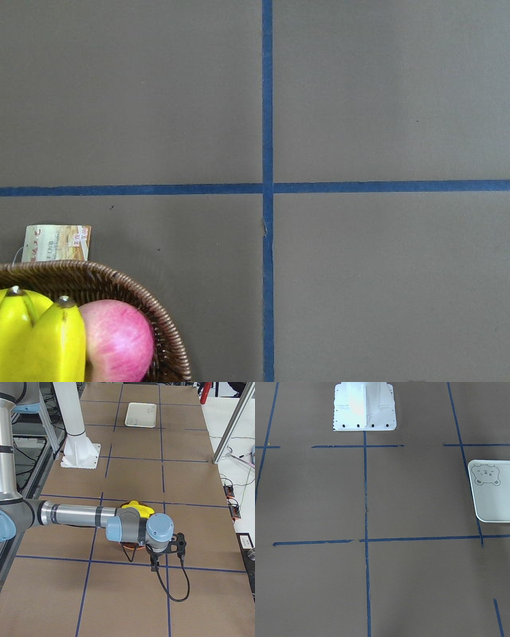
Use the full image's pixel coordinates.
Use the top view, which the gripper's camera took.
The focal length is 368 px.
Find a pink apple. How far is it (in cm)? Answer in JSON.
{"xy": [115, 343], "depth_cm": 28.8}
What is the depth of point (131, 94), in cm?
37.8
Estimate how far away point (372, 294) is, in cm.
34.5
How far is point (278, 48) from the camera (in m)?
0.362
